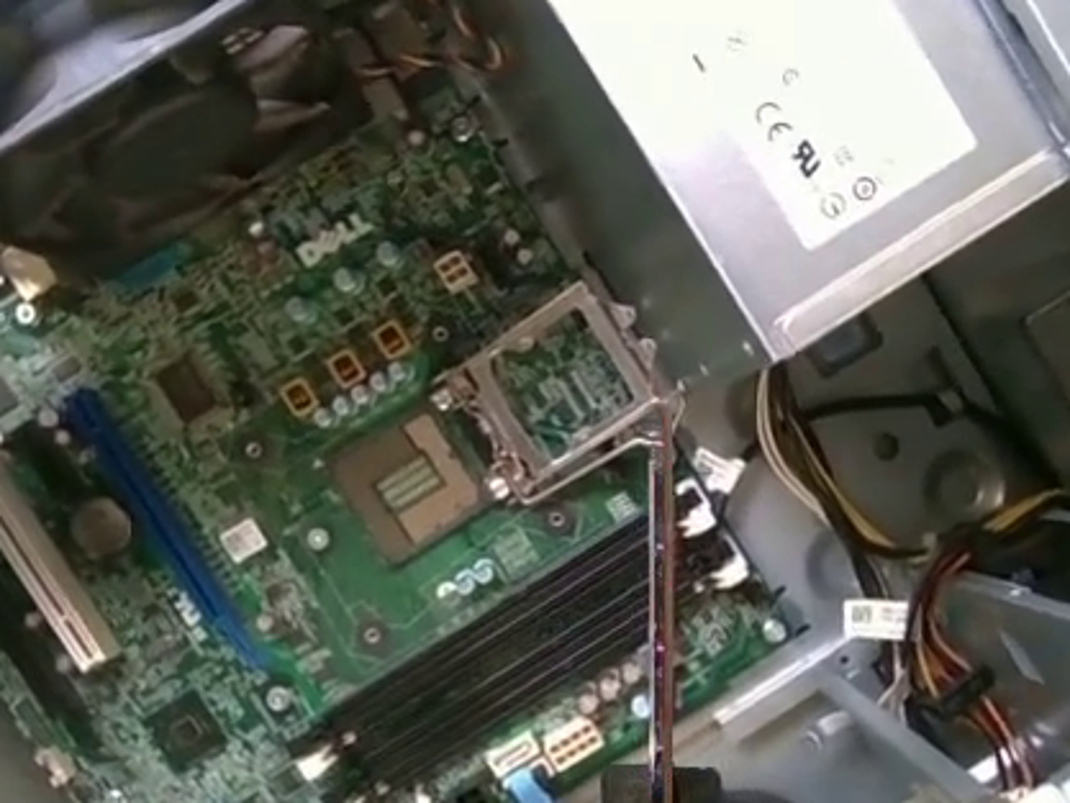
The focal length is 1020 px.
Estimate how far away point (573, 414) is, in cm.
35.2
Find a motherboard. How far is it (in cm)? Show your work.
Location: (273, 514)
Edge pixels: (17, 722), (647, 366)
Size in the image = sqrt((647 - 17)^2 + (722 - 366)^2) = 724 px
Actual size: about 24.8 cm
Depth = focal length * actual size / size in the image = 1020 * 24.8 / 724 = 34.9 cm
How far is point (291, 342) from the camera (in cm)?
34.7
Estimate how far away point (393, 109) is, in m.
0.326
